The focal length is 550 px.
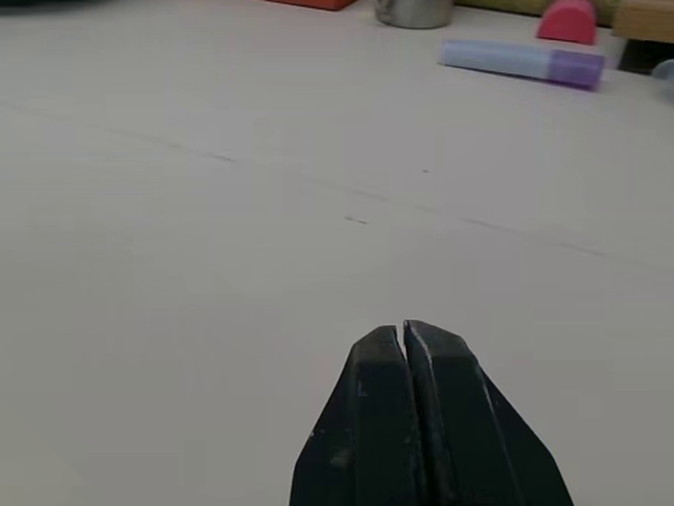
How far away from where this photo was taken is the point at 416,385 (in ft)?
0.246

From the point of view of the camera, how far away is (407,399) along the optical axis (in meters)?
0.070

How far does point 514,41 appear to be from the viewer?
465mm

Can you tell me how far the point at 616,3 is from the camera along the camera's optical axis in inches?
18.34

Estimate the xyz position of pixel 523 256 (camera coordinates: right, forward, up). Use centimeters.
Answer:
(7.5, 21.7, -0.2)

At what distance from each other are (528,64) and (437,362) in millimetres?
357

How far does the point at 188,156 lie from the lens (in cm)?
27.6

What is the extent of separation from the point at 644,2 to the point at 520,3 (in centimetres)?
16.2

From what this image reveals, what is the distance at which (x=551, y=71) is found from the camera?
14.68 inches

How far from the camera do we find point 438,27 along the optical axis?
0.485m

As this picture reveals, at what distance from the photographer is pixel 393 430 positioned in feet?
0.214

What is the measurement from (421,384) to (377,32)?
44.6 cm

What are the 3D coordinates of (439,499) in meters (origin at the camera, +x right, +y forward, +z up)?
(0.012, 0.059, -0.028)

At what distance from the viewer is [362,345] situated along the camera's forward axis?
0.271 feet

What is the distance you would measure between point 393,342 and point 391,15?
1.495ft

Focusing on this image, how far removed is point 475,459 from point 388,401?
14mm

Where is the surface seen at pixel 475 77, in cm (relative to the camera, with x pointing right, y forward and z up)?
(10.0, 39.3, 12.6)
